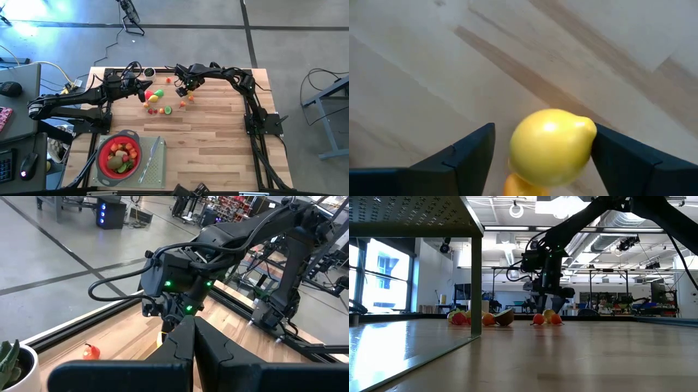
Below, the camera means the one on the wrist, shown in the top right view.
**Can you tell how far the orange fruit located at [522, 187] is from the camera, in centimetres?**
That's 10.8 centimetres.

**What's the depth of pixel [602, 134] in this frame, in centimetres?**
I'd estimate 8.7 centimetres.

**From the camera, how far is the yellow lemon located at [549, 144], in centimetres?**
Estimated at 8.7 centimetres.

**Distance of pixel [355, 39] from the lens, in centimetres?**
Estimated at 12.0 centimetres.

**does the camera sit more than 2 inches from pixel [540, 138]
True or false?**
True.

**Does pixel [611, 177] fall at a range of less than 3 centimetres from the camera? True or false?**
False.

